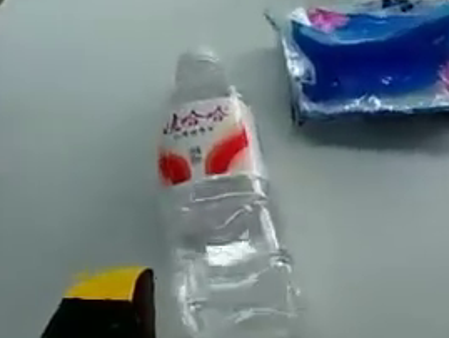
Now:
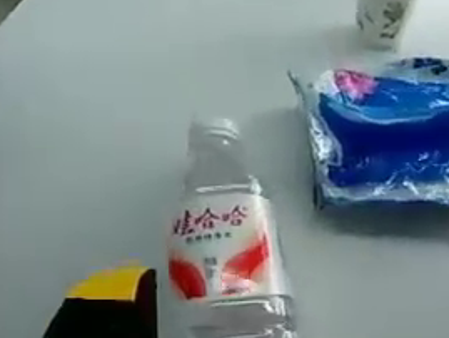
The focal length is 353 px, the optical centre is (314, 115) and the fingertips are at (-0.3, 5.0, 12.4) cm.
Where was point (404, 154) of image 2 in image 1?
[374, 73]
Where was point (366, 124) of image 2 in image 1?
[337, 46]
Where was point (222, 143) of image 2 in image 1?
[206, 68]
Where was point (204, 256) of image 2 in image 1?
[190, 147]
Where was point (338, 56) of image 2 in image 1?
[311, 1]
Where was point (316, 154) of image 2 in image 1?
[291, 75]
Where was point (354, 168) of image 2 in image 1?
[328, 86]
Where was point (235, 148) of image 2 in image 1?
[217, 73]
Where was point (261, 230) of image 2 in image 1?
[240, 123]
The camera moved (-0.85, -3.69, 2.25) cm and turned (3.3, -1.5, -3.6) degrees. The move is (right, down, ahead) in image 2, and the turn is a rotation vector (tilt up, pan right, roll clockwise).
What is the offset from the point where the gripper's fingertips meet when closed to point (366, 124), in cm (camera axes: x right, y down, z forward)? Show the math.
In image 1: (337, 46)
Lens distortion: small
With the camera's turn undone = (337, 46) rotated by (-3.3, 1.5, 3.6) degrees = (350, 69)
Shift in y = 69 − 124 = -55 px
Pixels from centre = 69 − 115 = -46 px
Depth = (focal length × move down − pixels from centre × move ahead) / shift = (353 × (-3.69) − (-46) × 2.25) / (-55) = (-1302.57 − (-103.5)) / (-55) = -1199.07 / (-55) = 21.8 cm
Right of the camera = (x − centre x) × depth / focal length = (366 − 314) × 21.8 / 353 = 3.2 cm
Down from the camera = (y − centre y) × depth / focal length = (124 − 115) × 21.8 / 353 = 0.6 cm
Offset = (right, down, depth) − fingertips = (3.2, 0.6, 21.8) − (-0.3, 5.0, 12.4) = (3.5, -4.4, 9.4) cm
Would the fingertips close on that exact spot? no
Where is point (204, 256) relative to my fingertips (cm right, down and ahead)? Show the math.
In image 1: (190, 147)
Lens distortion: too large to triangulate
Depth ≈ 13.0 cm
Right of the camera ≈ -4.5 cm
Down from the camera ≈ 5.7 cm
Offset = (right, down, depth) − fingertips = (-4.5, 5.7, 13.0) − (-0.3, 5.0, 12.4) = (-4.2, 0.7, 0.6) cm
Would the fingertips close on that exact spot? maybe
